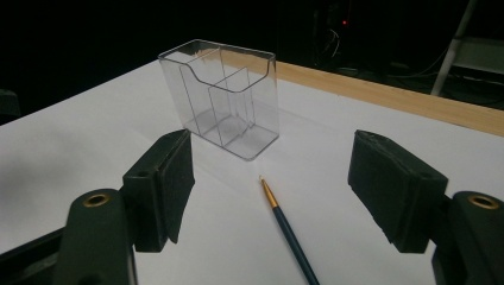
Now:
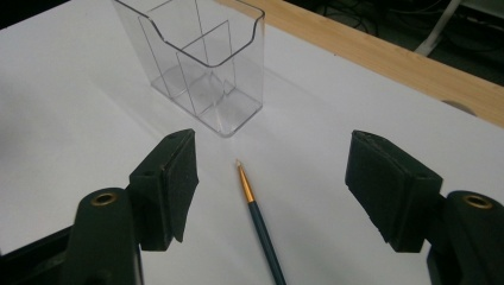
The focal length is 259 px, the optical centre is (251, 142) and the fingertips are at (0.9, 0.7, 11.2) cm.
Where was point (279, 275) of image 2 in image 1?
[308, 270]
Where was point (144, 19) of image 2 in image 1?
[184, 67]
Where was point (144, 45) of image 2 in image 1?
[181, 91]
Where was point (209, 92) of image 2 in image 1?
[233, 128]
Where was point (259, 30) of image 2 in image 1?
[272, 67]
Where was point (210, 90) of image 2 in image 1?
[235, 127]
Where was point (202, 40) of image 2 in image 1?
[227, 80]
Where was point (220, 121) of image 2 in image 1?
[243, 149]
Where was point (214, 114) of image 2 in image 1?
[238, 144]
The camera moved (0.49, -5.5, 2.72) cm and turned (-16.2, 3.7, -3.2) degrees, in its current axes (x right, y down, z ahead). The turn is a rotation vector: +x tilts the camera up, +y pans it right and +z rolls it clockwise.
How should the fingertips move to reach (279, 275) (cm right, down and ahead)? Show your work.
Same point in image 1: (308, 270)
Lens distortion: small
Without the rotation = (308, 270) rotated by (16.2, -3.7, 3.2) degrees = (282, 189)
Parallax in y = 189 - 275 = -86 px
Pixels from centre = 189 - 142 = 47 px
Depth = (focal length * move down - pixels from centre * move ahead) / parallax = (259 * (-5.5) - 47 * 2.72) / (-86) = (-1424.5 - 127.84) / (-86) = -1552.34 / (-86) = 18.1 cm
Right of the camera = (x - centre x) * depth / focal length = (279 - 251) * 18.1 / 259 = 2.0 cm
Down from the camera = (y - centre y) * depth / focal length = (275 - 142) * 18.1 / 259 = 9.3 cm
From the fingertips = (right, down, depth) - fingertips = (2.0, 9.3, 18.1) - (0.9, 0.7, 11.2) = (1.1, 8.6, 6.9) cm
Is that point where the fingertips would close? no
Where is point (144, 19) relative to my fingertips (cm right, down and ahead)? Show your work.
Same point in image 1: (184, 67)
Lens distortion: small
Without the rotation = (184, 67) rotated by (16.2, -3.7, 3.2) degrees = (162, -30)
Parallax in y = -30 - 19 = -49 px
Pixels from centre = -30 - 142 = -172 px
Depth = (focal length * move down - pixels from centre * move ahead) / parallax = (259 * (-5.5) - (-172) * 2.72) / (-49) = (-1424.5 - (-467.84)) / (-49) = -956.66 / (-49) = 19.5 cm
Right of the camera = (x - centre x) * depth / focal length = (144 - 251) * 19.5 / 259 = -8.1 cm
Down from the camera = (y - centre y) * depth / focal length = (19 - 142) * 19.5 / 259 = -9.3 cm
From the fingertips = (right, down, depth) - fingertips = (-8.1, -9.3, 19.5) - (0.9, 0.7, 11.2) = (-9.0, -10.0, 8.3) cm
Is that point where the fingertips would close? no
